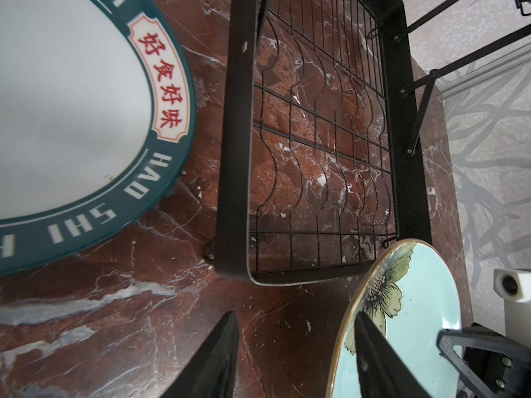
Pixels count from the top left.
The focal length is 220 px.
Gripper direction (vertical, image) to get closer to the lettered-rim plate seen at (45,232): up.
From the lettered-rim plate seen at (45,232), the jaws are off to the right as seen in the photo.
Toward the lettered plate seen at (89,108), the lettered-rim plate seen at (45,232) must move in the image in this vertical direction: up.
